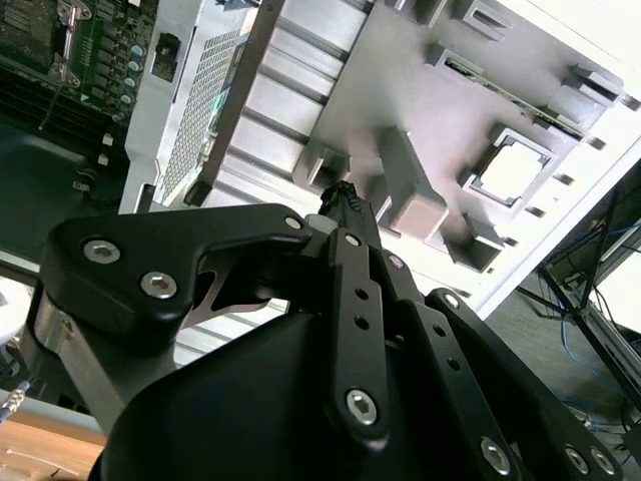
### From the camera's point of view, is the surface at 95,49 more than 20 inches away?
No.

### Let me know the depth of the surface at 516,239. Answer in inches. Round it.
Around 16 inches.

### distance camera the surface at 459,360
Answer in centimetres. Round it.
Around 9 centimetres.

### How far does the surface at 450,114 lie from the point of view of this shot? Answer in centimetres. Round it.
Around 34 centimetres.

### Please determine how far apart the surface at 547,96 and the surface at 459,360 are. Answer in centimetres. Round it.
Around 33 centimetres.

